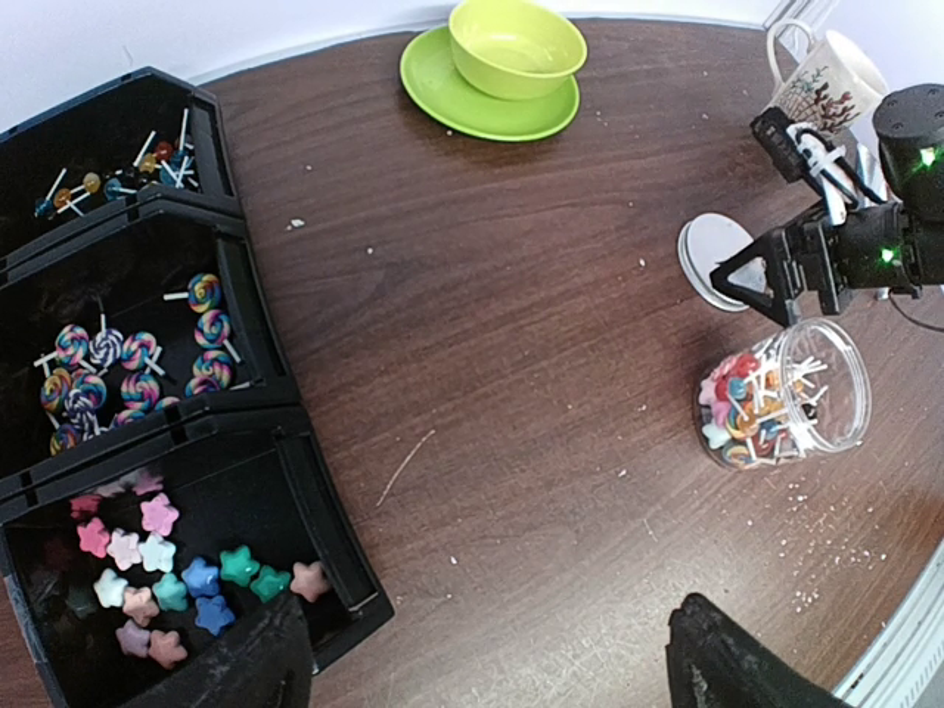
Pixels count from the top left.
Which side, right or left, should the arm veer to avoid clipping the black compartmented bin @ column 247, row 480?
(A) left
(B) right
(B)
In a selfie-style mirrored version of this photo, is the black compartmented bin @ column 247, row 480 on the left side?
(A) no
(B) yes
(A)
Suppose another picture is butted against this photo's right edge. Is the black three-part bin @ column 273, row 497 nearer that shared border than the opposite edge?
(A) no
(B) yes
(A)
